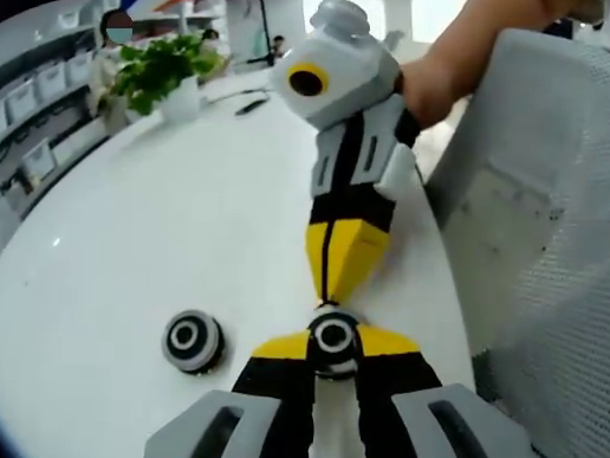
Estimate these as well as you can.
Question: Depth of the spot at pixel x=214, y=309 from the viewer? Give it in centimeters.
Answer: approx. 16.8cm

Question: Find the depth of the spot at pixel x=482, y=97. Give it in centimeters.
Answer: approx. 16.4cm

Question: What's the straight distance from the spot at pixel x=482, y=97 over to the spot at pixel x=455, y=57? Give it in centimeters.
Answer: approx. 4.6cm

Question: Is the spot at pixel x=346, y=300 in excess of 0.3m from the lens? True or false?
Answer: false

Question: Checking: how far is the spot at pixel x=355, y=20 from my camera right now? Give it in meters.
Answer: approx. 0.114m

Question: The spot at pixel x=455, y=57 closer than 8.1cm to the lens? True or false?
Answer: false

